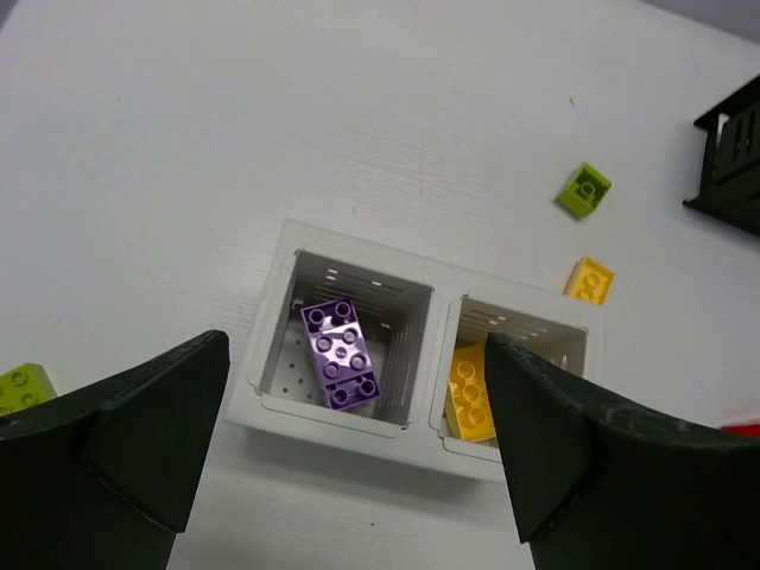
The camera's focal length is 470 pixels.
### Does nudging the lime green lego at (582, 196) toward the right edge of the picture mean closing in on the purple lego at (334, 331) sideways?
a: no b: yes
a

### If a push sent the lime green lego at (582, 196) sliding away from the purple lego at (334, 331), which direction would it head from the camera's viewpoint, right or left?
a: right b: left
a

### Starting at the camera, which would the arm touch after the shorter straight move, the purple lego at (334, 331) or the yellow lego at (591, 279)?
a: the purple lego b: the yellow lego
a

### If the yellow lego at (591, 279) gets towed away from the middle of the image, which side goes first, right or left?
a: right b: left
a

